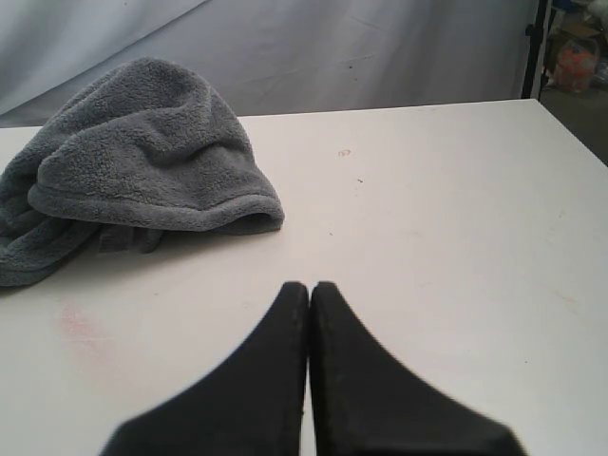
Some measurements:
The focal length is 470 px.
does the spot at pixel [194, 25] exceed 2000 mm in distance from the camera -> Nope
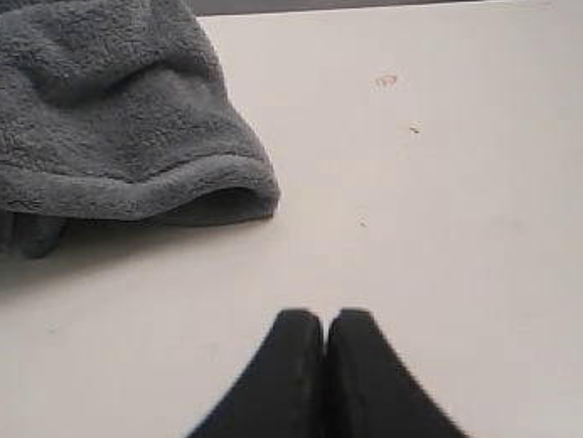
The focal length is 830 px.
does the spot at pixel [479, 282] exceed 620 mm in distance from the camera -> Nope
